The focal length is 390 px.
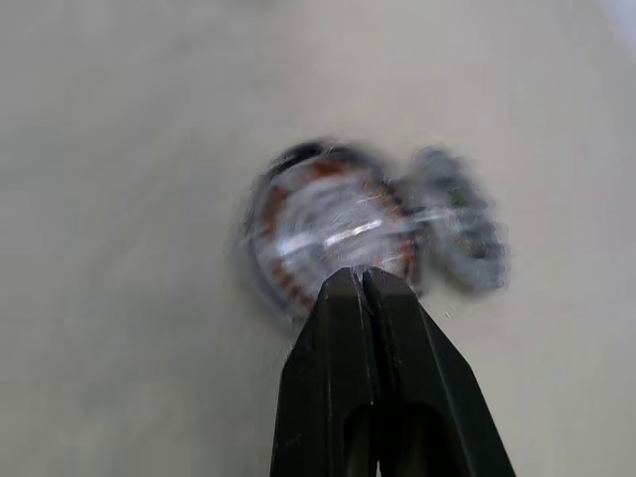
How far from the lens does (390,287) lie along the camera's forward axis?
0.257 ft

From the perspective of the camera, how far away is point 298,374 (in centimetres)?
6.4

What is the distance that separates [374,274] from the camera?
0.085m

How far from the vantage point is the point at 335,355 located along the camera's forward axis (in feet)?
0.209

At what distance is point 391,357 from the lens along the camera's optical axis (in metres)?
0.064

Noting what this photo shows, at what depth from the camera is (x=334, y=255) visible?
14.5cm

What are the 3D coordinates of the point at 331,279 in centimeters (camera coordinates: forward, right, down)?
(8.3, 0.4, 0.8)

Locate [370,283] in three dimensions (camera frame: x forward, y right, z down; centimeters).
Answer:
(8.2, 1.2, 0.9)

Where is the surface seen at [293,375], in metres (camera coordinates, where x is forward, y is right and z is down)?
(0.064, -0.003, 0.022)

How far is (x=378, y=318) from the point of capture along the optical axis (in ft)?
0.235

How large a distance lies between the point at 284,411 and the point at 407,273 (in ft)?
0.373

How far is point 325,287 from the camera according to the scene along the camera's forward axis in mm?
80

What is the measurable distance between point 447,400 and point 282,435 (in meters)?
0.025

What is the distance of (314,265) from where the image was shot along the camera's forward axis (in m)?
0.141
